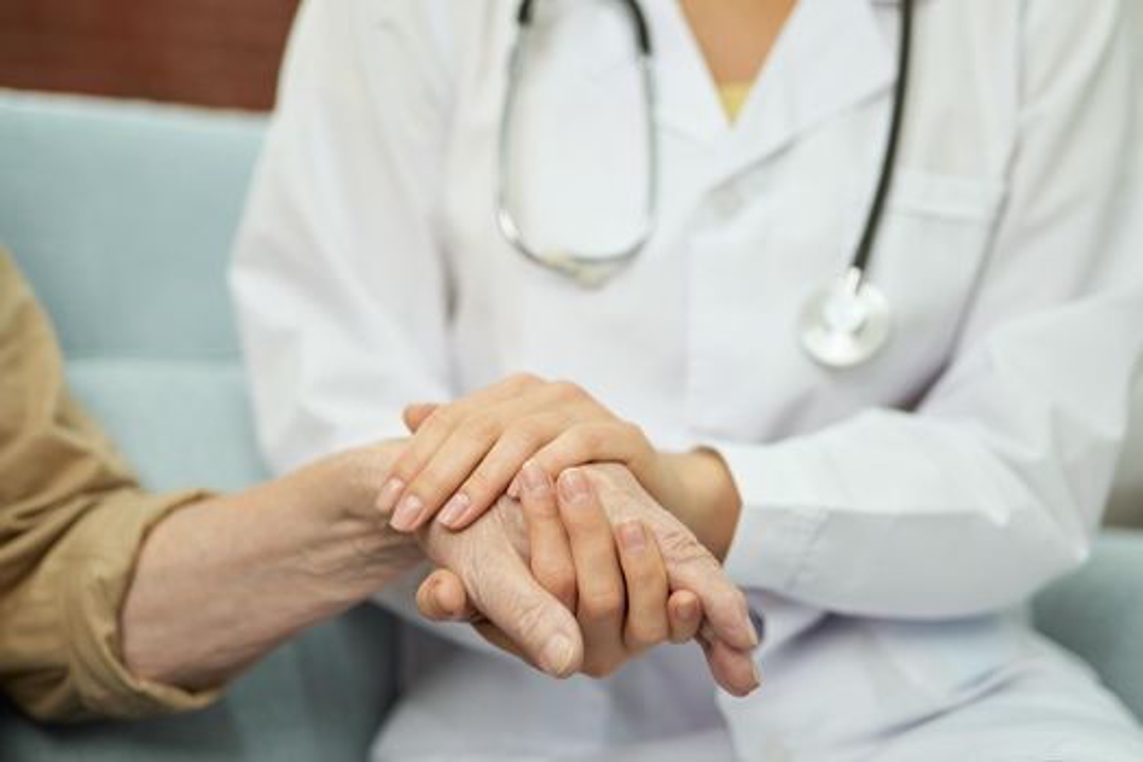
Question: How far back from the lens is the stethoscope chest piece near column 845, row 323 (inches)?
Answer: 38.9 inches

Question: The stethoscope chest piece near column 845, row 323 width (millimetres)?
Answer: 45 millimetres

